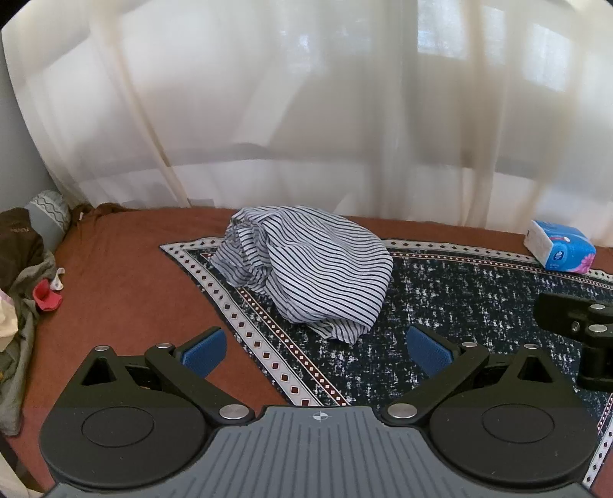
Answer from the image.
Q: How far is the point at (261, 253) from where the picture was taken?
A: 362 mm
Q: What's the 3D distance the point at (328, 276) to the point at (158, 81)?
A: 407 mm
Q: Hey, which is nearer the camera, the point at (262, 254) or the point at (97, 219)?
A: The point at (262, 254)
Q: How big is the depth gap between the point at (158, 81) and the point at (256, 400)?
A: 52 mm
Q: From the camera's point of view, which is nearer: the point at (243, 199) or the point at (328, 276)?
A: The point at (328, 276)
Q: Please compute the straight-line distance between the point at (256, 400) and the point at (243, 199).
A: 355 mm
